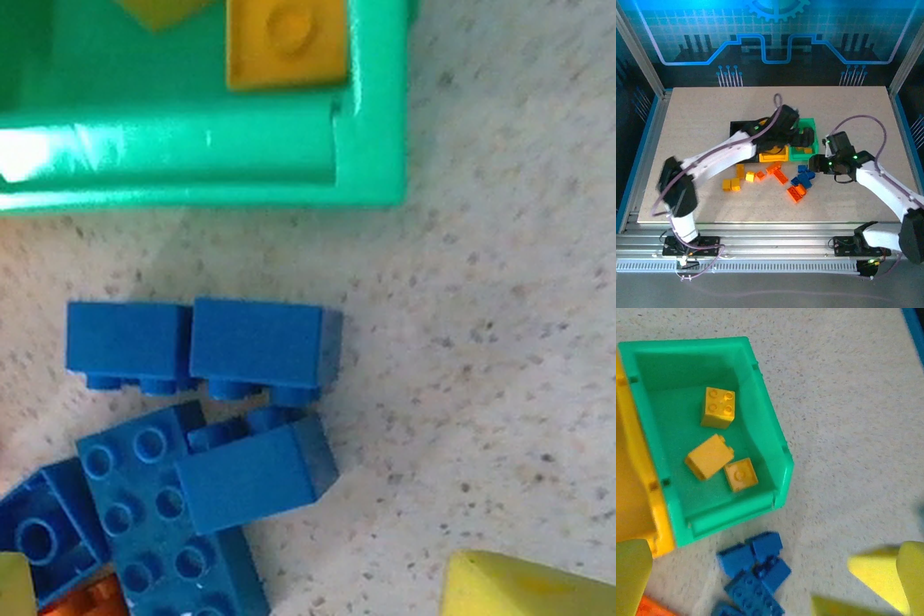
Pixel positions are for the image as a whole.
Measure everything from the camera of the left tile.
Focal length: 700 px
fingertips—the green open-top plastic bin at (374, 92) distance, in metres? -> 0.096
